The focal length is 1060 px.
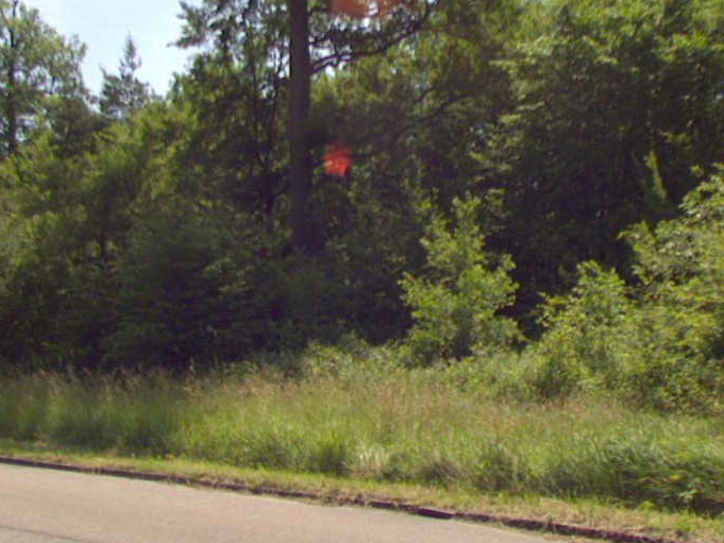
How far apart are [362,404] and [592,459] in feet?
18.8

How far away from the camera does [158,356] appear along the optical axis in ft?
75.4

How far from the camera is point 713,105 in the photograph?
33513mm

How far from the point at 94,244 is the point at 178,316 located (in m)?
4.62

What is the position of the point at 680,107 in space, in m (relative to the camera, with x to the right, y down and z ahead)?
(8.57, -4.27, 29.58)

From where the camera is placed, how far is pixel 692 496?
10639mm

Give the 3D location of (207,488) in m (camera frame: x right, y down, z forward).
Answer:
(-1.65, 2.25, 11.12)

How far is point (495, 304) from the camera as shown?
2253 cm

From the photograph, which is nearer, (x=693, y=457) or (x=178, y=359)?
(x=693, y=457)

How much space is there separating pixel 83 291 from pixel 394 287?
7.44 metres

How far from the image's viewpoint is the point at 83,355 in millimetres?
24968

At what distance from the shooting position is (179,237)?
23.5 metres

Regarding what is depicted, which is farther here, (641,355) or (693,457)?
(641,355)

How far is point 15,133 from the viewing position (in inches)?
2590

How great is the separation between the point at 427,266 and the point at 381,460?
8.81 meters

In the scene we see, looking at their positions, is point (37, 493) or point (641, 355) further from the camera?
point (641, 355)

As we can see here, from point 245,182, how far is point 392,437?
23885mm

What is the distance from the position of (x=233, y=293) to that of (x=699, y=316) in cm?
988

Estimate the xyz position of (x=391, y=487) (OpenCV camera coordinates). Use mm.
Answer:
(299, 2198, 11010)

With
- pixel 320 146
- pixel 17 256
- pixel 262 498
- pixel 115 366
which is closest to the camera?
pixel 262 498

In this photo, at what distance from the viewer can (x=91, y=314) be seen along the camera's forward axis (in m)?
25.3

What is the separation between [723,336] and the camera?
17.6 meters

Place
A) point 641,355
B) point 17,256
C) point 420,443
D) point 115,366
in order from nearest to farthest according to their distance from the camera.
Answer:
point 420,443 < point 641,355 < point 115,366 < point 17,256
